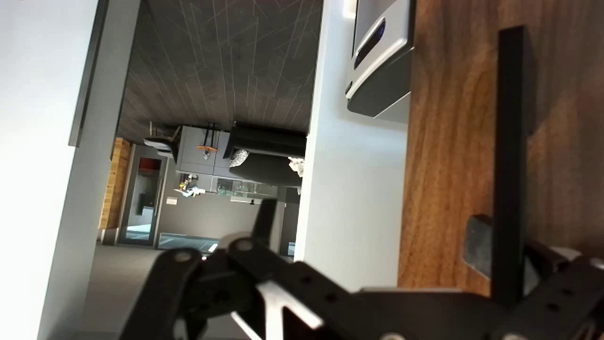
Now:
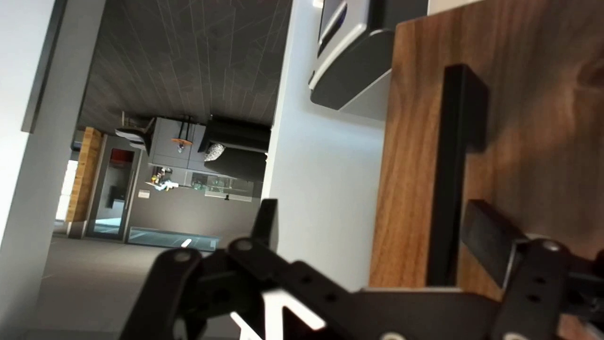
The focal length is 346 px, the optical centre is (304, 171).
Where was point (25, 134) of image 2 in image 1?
[72, 148]
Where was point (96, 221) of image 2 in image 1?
[127, 228]
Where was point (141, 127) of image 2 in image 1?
[168, 135]
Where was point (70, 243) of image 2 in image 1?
[104, 249]
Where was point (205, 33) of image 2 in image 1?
[230, 43]
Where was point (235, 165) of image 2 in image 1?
[259, 170]
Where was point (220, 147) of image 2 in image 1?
[244, 153]
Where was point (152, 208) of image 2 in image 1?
[179, 214]
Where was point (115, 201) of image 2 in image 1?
[144, 208]
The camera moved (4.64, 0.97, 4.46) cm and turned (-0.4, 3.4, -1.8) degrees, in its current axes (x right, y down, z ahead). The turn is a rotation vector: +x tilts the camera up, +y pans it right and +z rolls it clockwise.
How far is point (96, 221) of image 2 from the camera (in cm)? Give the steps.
Same point in image 1: (127, 228)
Lens distortion: small
Without the rotation = (127, 228) rotated by (0.4, -3.4, 1.8) degrees = (99, 221)
Disparity in x = 99 - 96 = 3 px, too small to triangulate
Estimated depth ≈ 706.2 cm
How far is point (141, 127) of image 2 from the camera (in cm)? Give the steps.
Same point in image 1: (168, 135)
Lens distortion: small
Without the rotation = (168, 135) rotated by (0.4, -3.4, 1.8) degrees = (145, 127)
Disparity in x = 145 - 141 = 4 px, too small to triangulate
Estimated depth ≈ 630.0 cm
